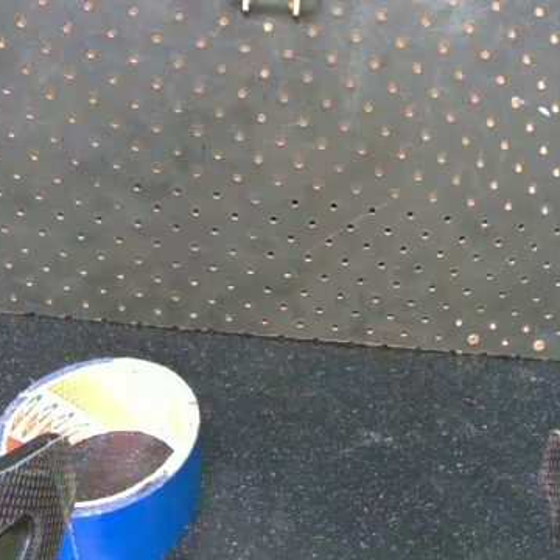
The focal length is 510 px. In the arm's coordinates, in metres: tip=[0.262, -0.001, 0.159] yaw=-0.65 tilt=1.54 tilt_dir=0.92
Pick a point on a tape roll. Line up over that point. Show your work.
Tape roll: pixel (105, 444)
Going straight down, the gripper lands: below the image
Offset right in the image ≈ -0.098 m
Offset up in the image ≈ 0.126 m
Image right, in the arm's axes = (cos(yaw), sin(yaw)) = (cos(-0.65), sin(-0.65)) = (0.796, -0.605)
Image up, in the arm's axes = (-sin(yaw), cos(yaw)) = (0.605, 0.796)
Move = offset right · image right + offset up · image up = -0.098 · (0.796, -0.605) + 0.126 · (0.605, 0.796) = (-0.002, 0.160) m
Target = tip + move = (0.262, -0.001) + (-0.002, 0.160) = (0.260, 0.159) m
Length of the move = √((-0.002)² + 0.160²) = 0.160 m
Already lined up (within 0.02 m)? 0.160 ≥ 0.02, so no
